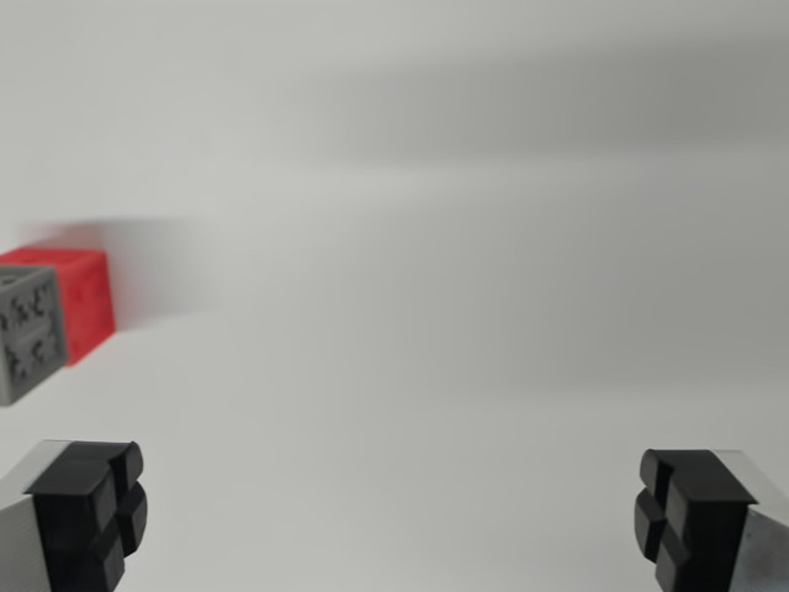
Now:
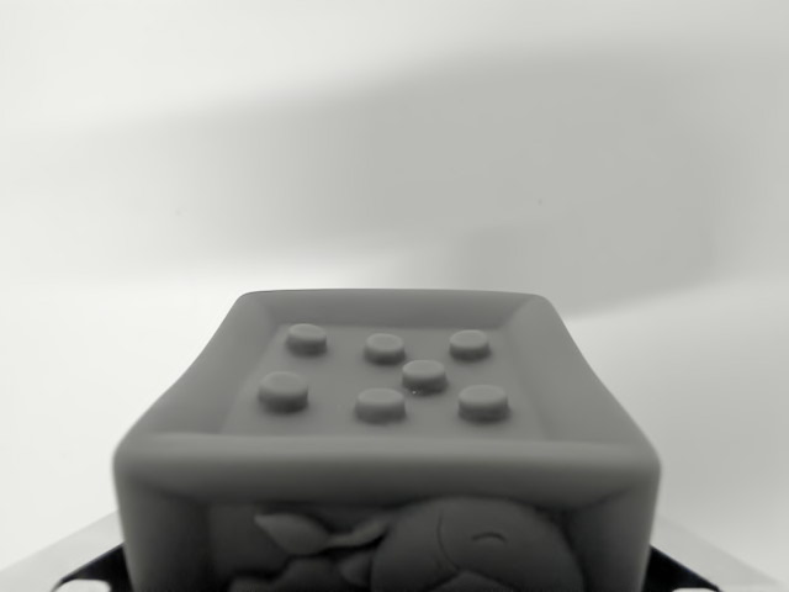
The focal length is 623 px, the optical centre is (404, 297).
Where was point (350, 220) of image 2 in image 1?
[10, 107]
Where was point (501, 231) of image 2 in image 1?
[93, 123]
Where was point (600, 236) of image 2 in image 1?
[148, 133]
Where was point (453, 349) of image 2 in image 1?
out of view
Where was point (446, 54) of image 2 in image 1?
[57, 22]
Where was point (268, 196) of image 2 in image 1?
out of view
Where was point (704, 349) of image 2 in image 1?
[212, 207]
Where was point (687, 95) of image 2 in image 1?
[186, 59]
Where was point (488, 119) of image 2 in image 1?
[82, 59]
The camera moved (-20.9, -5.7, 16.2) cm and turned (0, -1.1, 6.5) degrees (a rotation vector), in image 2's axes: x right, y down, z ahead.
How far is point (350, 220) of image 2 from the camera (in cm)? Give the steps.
Match in image 1: (10, 107)
Lens distortion: small
With the camera's turn undone = (10, 107) rotated by (0, 1.1, -6.5) degrees = (8, 154)
Parallax in x = 8 - 350 = -342 px
Pixels from centre = 8 - 404 = -396 px
Depth = (focal length * move right - pixels from centre * move ahead) / parallax = (623 * (-20.9) - (-396) * 16.2) / (-342) = (-13020.7 - (-6415.2)) / (-342) = -6605.5 / (-342) = 19.3 cm
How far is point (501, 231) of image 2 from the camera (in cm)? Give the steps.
Match in image 1: (93, 123)
Lens distortion: small
With the camera's turn undone = (93, 123) rotated by (0, 1.1, -6.5) degrees = (90, 160)
Parallax in x = 90 - 501 = -411 px
Pixels from centre = 90 - 404 = -314 px
Depth = (focal length * move right - pixels from centre * move ahead) / parallax = (623 * (-20.9) - (-314) * 16.2) / (-411) = (-13020.7 - (-5086.8)) / (-411) = -7933.9 / (-411) = 19.3 cm
